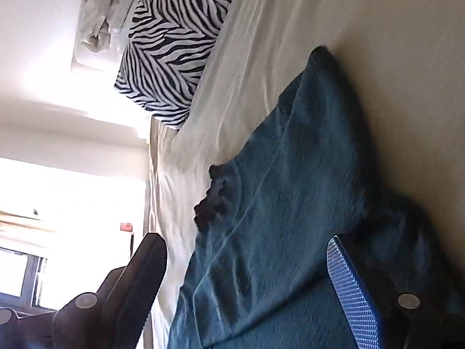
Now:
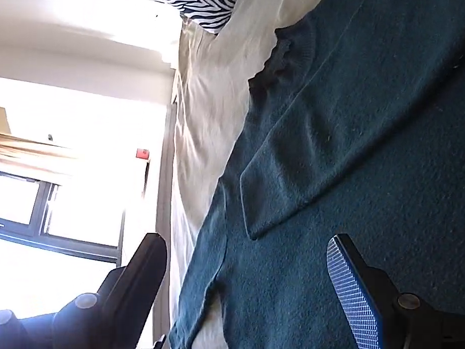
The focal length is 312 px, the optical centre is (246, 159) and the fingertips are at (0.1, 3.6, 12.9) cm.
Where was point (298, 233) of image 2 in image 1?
out of view
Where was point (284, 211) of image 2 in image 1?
[222, 336]
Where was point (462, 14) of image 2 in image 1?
[335, 224]
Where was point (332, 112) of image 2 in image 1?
[249, 265]
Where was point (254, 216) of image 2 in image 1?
[204, 332]
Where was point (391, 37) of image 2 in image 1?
[287, 215]
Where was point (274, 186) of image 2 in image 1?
[215, 312]
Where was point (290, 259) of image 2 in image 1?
out of view
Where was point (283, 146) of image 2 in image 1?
[219, 281]
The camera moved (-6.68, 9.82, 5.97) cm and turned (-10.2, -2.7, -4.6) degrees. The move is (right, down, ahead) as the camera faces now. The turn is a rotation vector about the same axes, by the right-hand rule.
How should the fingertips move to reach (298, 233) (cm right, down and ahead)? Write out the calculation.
In image 1: out of view, so can't triangulate
Estimated depth ≈ 29.4 cm
Right of the camera ≈ 5.0 cm
Down from the camera ≈ 7.2 cm
Offset = (right, down, depth) - fingertips = (5.0, 7.2, 29.4) - (0.1, 3.6, 12.9) = (4.9, 3.6, 16.5) cm
If I closed now, would that point be between the fingertips? no
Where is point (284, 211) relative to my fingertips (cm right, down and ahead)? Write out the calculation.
In image 1: (222, 336)
Lens distortion: too large to triangulate
Estimated depth ≈ 31.0 cm
Right of the camera = (x - centre x) * depth / focal length = (284 - 246) * 31.0 / 312 = 3.8 cm
Down from the camera = (y - centre y) * depth / focal length = (211 - 159) * 31.0 / 312 = 5.2 cm
Offset = (right, down, depth) - fingertips = (3.8, 5.2, 31.0) - (0.1, 3.6, 12.9) = (3.7, 1.6, 18.1) cm
If I closed now, would that point be between the fingertips? no
